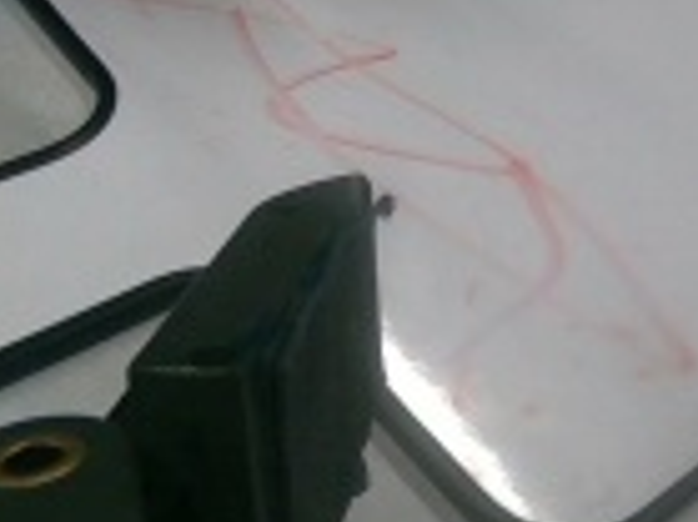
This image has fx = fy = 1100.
I want to know how far the spot at pixel <630, 188> is from the camera. about 21.8 cm
Compare the depth of the spot at pixel <213, 143> and the spot at pixel <439, 479>; which is closer to the camera? the spot at pixel <439, 479>
depth from camera for the spot at pixel <233, 343> about 7.5 cm
Tell me the distance from the viewpoint to the spot at pixel <645, 92>. about 23.9 cm
Need depth of the spot at pixel <695, 454> from the camera. about 17.5 cm
